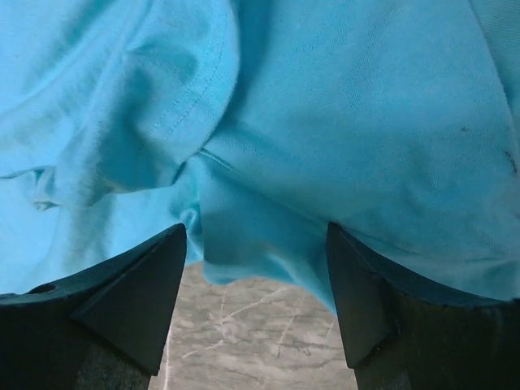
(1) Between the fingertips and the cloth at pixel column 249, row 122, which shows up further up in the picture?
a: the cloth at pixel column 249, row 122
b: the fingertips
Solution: a
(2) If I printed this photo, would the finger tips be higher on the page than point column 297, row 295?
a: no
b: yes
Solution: b
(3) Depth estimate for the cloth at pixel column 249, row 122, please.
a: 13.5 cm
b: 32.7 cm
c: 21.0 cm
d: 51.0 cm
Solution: a
